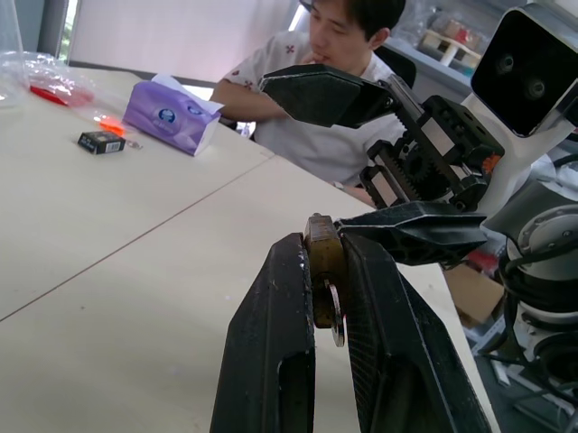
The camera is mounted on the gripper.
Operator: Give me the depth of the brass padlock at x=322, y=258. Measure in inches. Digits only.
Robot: 3.6
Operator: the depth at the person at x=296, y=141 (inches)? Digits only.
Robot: 36.7
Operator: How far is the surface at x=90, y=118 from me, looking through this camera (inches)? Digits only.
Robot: 19.0
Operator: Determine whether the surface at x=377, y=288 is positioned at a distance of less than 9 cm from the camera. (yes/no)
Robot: yes
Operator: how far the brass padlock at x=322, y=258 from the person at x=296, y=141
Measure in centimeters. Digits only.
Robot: 86.9
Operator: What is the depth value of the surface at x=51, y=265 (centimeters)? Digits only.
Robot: 25.3
